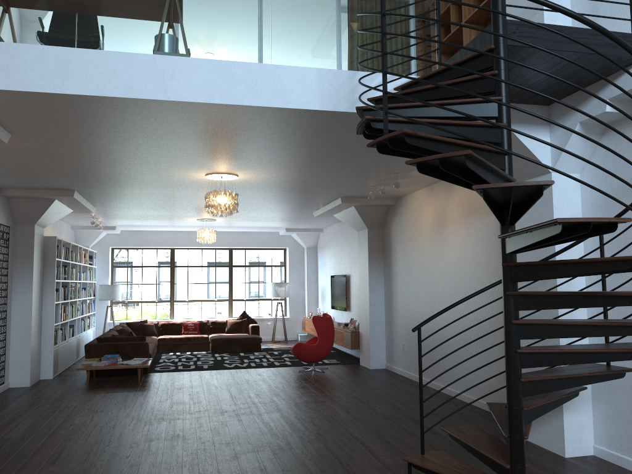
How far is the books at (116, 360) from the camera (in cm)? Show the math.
Opposite edges: (102, 360), (121, 358)
Real size ≈ 33.6 cm
Size in the image = √((121 - 102)² + (360 - 358)²) = 19 px
Focal length ≈ 550 px
Distance = focal length · real size / size in the image = 550 · 33.6 / 19 = 972.6 cm
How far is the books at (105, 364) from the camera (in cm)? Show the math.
Opposite edges: (91, 363), (116, 363)
Real size ≈ 40.3 cm
Size in the image = 116 - 91 = 25 px
Distance = focal length · real size / size in the image = 550 · 40.3 / 25 = 886.6 cm
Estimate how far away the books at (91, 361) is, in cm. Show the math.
Opposite edges: (81, 361), (100, 361)
Real size ≈ 31.3 cm
Size in the image = 100 - 81 = 19 px
Distance = focal length · real size / size in the image = 550 · 31.3 / 19 = 906.1 cm
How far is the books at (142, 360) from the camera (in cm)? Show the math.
Opposite edges: (132, 360), (151, 360)
Real size ≈ 32.7 cm
Size in the image = 151 - 132 = 19 px
Distance = focal length · real size / size in the image = 550 · 32.7 / 19 = 946.6 cm
